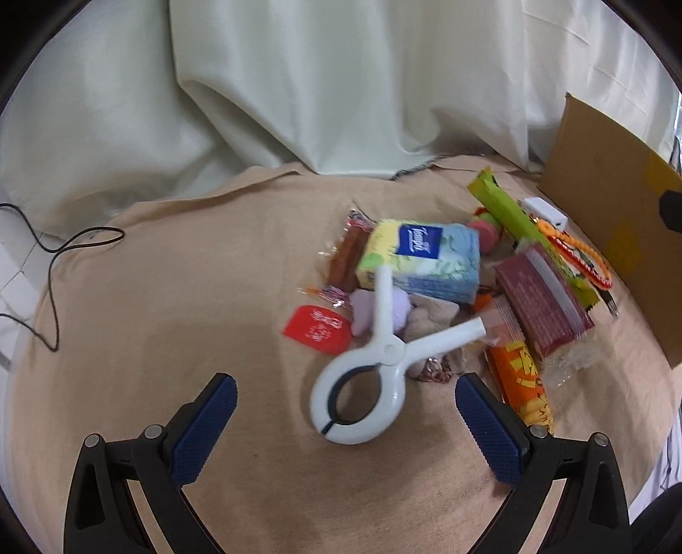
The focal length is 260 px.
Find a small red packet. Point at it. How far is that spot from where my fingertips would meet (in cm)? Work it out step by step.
Where the fingertips would meet: pixel (345, 366), depth: about 13.1 cm
Small red packet: pixel (318, 327), depth: about 16.1 cm
Forward = object depth - fingertip depth = 16.1 - 13.1 = 3.0 cm
Right of the fingertips: about -1.7 cm
Down from the fingertips: about -1.7 cm
Distance = sqrt(forward^2 + right^2 + down^2) = sqrt(3.0^2 + (-1.7)^2 + (-1.7)^2) = 3.8 cm
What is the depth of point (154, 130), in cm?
17.2
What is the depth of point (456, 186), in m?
0.277
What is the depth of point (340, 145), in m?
0.276
